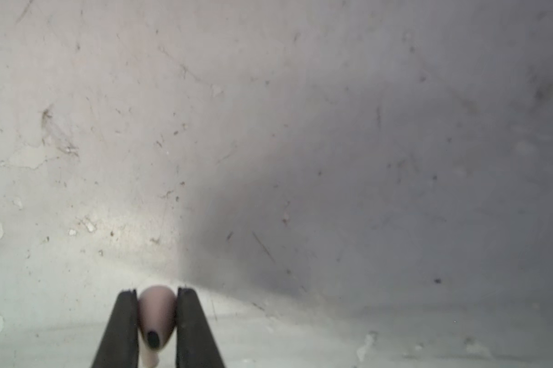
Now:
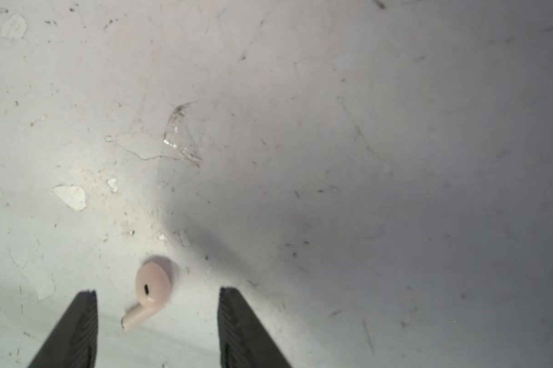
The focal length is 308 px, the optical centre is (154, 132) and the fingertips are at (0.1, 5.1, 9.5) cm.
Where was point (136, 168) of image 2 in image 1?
[31, 179]
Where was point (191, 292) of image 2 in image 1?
[111, 272]
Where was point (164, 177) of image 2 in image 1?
[55, 177]
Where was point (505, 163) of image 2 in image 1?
[301, 43]
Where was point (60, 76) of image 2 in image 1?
out of view
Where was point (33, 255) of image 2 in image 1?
out of view
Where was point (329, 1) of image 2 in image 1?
out of view
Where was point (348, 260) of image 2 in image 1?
[219, 183]
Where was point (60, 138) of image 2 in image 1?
out of view
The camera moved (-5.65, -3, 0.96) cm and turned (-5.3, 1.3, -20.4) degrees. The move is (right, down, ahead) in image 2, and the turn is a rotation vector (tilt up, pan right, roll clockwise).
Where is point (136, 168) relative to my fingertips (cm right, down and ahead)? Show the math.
Match in image 1: (31, 179)
Lens distortion: small
Corrected for the turn = (31, 179) rotated by (5.3, -1.3, 20.4) degrees = (20, 104)
Shift in x = 20 - 136 = -116 px
Pixels from centre = 20 - 154 = -134 px
Depth = (focal length * move right - pixels from centre * move ahead) / shift = (308 * (-5.65) - (-134) * 0.96) / (-116) = (-1740.2 - (-128.64)) / (-116) = -1611.56 / (-116) = 13.9 cm
Right of the camera = (x - centre x) * depth / focal length = (136 - 154) * 13.9 / 308 = -0.8 cm
Down from the camera = (y - centre y) * depth / focal length = (168 - 132) * 13.9 / 308 = 1.6 cm
Offset = (right, down, depth) - fingertips = (-0.8, 1.6, 13.9) - (0.1, 5.1, 9.5) = (-0.9, -3.5, 4.4) cm
Between the fingers? no
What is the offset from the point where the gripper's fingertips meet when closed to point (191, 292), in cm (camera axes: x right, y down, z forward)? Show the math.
Match in image 1: (111, 272)
Lens distortion: small
Corrected for the turn = (111, 272) rotated by (5.3, -1.3, 20.4) degrees = (66, 216)
Shift in x = 66 - 191 = -125 px
Pixels from centre = 66 - 154 = -88 px
Depth = (focal length * move right - pixels from centre * move ahead) / shift = (308 * (-5.65) - (-88) * 0.96) / (-125) = (-1740.2 - (-84.48)) / (-125) = -1655.72 / (-125) = 13.2 cm
Right of the camera ~ 1.6 cm
Down from the camera ~ 6.5 cm
Offset = (right, down, depth) - fingertips = (1.6, 6.5, 13.2) - (0.1, 5.1, 9.5) = (1.5, 1.4, 3.7) cm
Between the fingers? no
